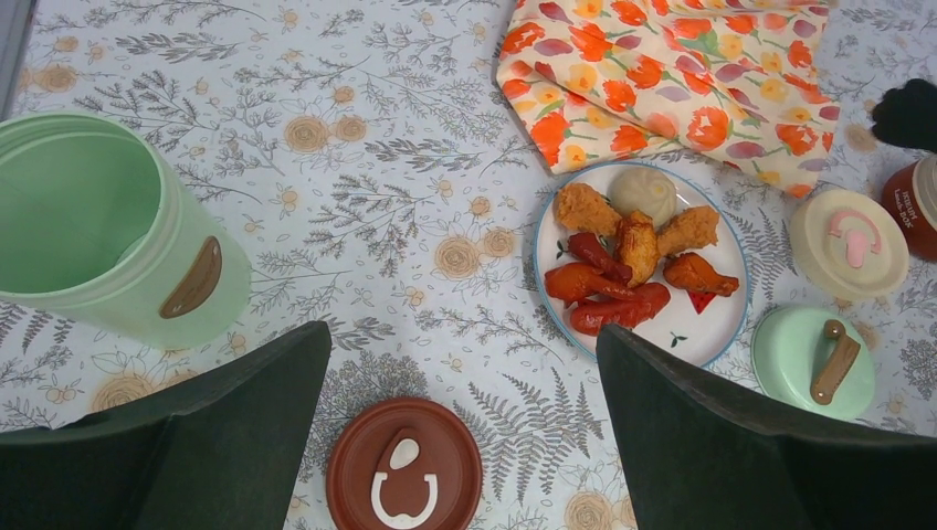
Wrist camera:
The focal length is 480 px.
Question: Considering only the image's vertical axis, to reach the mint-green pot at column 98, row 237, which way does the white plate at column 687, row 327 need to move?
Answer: up

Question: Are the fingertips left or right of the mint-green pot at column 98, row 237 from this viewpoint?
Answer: right

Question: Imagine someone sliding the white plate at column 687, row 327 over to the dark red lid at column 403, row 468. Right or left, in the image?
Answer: left

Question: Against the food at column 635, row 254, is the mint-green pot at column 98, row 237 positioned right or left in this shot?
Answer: left

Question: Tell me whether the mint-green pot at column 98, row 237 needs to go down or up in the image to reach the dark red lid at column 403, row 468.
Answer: down

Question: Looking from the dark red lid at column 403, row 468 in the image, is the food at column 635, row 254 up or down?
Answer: up

